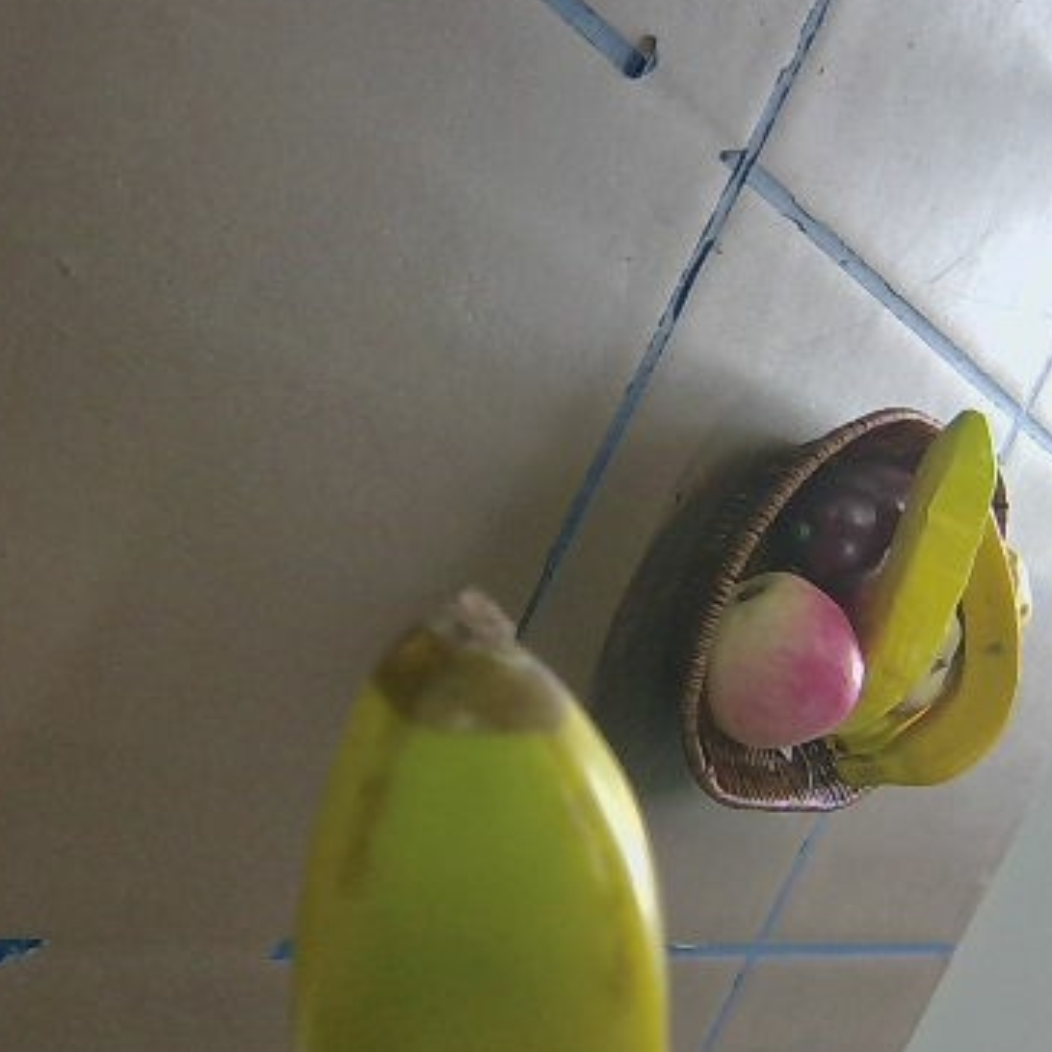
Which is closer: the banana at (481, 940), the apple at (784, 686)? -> the banana
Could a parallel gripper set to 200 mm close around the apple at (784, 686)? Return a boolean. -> true
